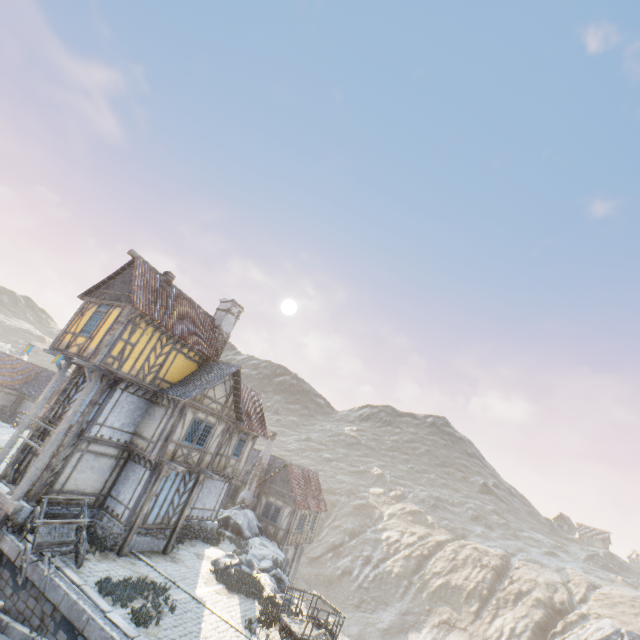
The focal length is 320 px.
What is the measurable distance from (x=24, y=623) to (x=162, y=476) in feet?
19.4

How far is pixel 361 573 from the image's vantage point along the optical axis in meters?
45.3

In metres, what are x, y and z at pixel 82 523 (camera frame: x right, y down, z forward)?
(-9.11, 7.81, 12.28)

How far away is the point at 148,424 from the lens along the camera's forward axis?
55.4 ft

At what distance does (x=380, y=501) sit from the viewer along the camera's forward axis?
69.1 m

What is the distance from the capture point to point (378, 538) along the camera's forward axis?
53.9 meters

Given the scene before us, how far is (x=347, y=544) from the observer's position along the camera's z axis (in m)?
51.7

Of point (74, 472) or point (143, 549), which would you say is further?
point (143, 549)

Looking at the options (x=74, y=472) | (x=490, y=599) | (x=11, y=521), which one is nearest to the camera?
(x=11, y=521)

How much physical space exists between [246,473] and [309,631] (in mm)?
20649

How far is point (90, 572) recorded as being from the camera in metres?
12.2

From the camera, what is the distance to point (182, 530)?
1916 cm

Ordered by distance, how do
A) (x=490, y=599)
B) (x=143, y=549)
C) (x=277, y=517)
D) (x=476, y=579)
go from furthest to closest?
(x=476, y=579) > (x=490, y=599) > (x=277, y=517) > (x=143, y=549)

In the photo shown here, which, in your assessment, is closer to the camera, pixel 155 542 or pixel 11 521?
pixel 11 521

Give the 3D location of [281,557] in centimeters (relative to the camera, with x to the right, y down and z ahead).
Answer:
(-268, 1656, 2231)

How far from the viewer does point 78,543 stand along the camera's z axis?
12641 mm

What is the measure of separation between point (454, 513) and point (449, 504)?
4.52 meters

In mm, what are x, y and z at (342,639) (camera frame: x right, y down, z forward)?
(938, 13315, 13336)

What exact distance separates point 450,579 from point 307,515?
31.9 m

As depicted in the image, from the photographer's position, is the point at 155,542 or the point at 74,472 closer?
the point at 74,472

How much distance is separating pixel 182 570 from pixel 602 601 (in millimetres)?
59620

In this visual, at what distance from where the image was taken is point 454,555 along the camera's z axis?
51.3 meters

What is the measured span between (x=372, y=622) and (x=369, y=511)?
2482 cm
